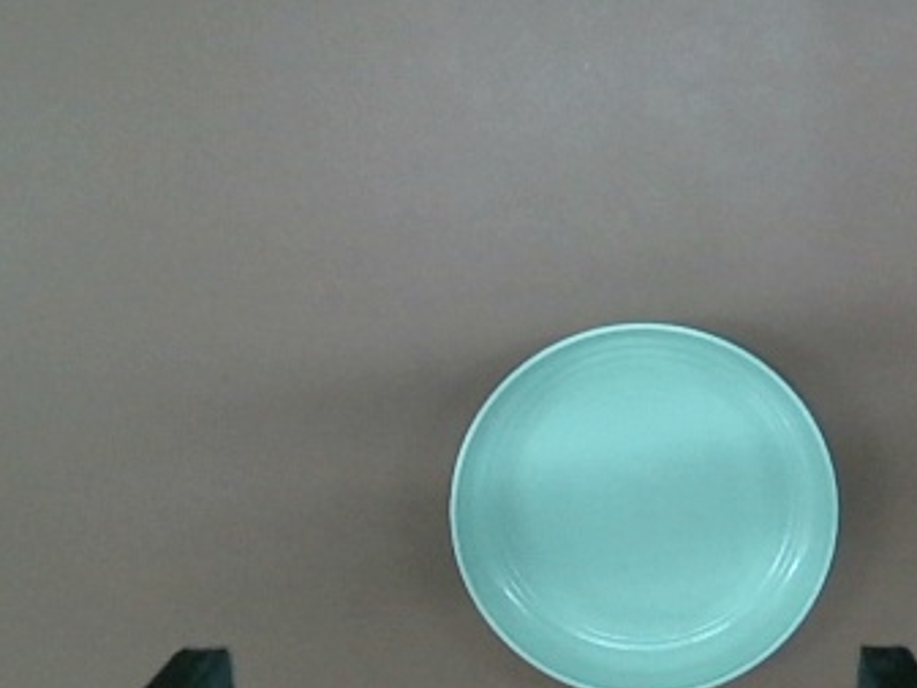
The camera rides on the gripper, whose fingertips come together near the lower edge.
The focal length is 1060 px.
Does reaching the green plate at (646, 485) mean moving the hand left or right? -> Right.
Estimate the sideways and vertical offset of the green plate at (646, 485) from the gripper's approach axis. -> Right: 26mm / down: 84mm.
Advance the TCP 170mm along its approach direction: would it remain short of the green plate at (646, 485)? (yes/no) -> Yes.
